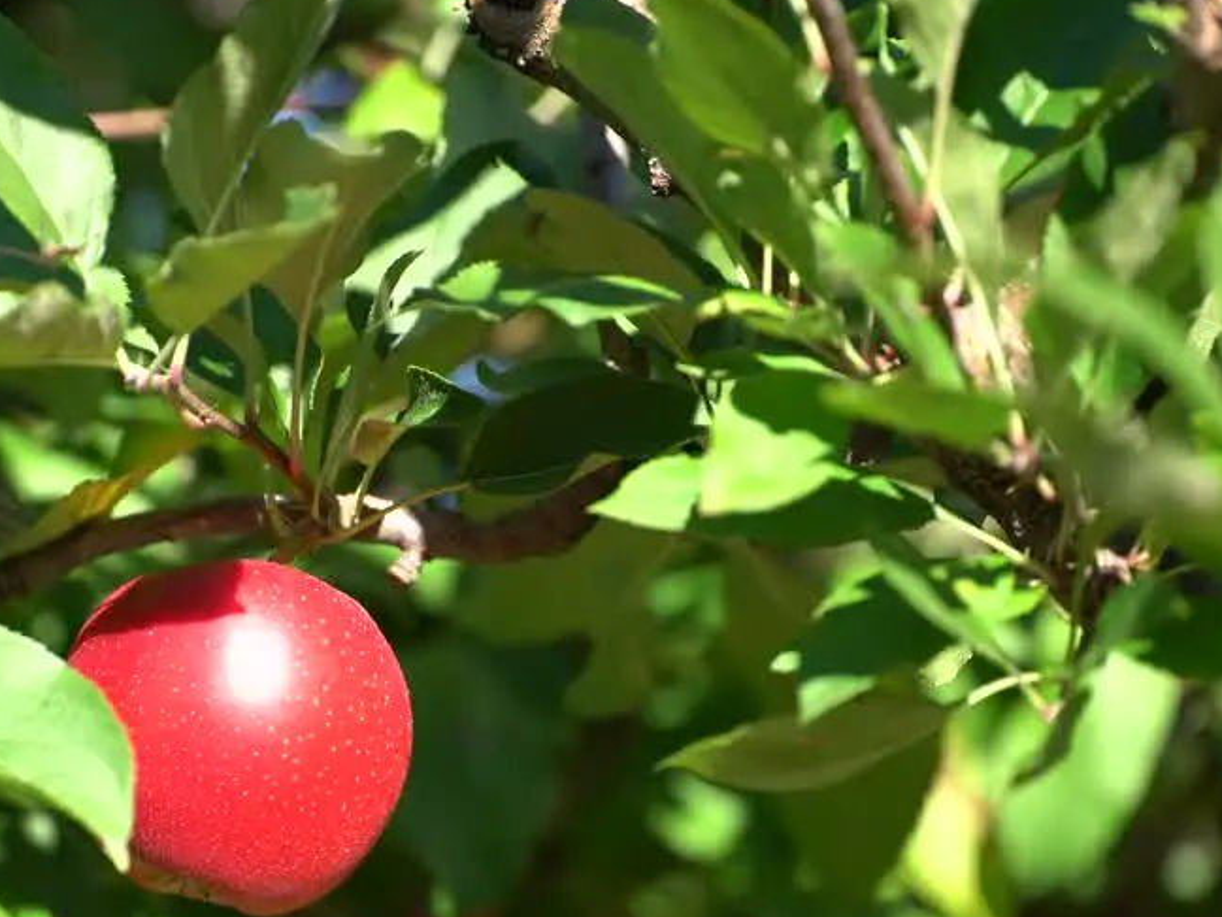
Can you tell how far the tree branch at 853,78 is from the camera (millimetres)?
727 millimetres or so.
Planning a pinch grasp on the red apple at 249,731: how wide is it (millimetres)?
78 millimetres, roughly.
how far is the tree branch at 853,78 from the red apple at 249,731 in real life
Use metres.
approx 0.195 metres
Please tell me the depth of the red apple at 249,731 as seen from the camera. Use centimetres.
Somewhere near 80.9 centimetres.
